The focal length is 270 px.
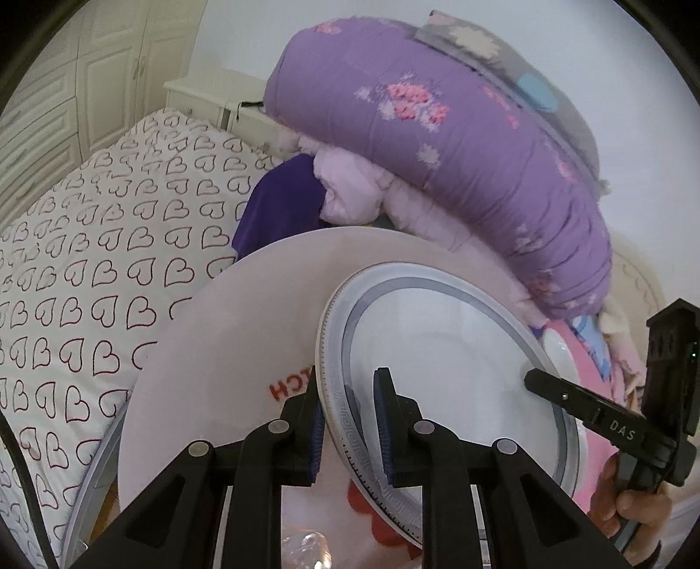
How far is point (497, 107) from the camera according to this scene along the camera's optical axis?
0.492 metres

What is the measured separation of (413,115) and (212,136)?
99.5cm

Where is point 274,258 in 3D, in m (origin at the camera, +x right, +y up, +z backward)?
(-0.079, 0.048, -0.281)

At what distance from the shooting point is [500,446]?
66mm

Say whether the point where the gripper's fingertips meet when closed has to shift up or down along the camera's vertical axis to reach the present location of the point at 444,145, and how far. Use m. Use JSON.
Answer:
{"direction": "up", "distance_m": 0.372}

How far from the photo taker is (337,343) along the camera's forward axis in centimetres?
12.7

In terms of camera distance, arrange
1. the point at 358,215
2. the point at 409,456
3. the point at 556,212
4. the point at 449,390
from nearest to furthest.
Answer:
the point at 409,456 → the point at 449,390 → the point at 556,212 → the point at 358,215

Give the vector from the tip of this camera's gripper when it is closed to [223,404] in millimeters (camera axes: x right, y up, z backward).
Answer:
(-96, -42, -60)

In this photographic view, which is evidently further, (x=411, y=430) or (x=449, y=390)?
(x=449, y=390)

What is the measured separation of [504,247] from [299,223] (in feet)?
1.771

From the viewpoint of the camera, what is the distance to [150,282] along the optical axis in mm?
658

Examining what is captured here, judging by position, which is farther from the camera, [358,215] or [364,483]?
[358,215]

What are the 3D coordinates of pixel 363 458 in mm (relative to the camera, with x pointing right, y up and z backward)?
(5, -59, -96)

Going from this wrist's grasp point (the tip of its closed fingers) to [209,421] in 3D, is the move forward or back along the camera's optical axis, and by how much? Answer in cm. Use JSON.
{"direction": "forward", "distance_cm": 4.8}

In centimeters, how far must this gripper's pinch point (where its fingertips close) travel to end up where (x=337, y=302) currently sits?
3.7

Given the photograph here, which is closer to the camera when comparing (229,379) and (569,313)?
(229,379)

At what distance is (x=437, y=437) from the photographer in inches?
2.85

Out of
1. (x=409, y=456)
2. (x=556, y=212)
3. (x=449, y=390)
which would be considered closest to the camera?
(x=409, y=456)

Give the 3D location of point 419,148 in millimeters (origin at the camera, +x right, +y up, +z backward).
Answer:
(150, 334, -524)

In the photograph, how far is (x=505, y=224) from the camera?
1.874 ft

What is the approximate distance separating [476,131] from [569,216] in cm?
30.9

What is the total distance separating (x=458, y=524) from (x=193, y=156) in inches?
50.37

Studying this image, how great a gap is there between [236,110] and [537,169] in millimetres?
1182

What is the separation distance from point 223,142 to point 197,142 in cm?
11.9

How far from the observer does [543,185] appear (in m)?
0.497

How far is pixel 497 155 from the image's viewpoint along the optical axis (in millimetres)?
490

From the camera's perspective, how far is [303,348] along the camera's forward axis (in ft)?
0.806
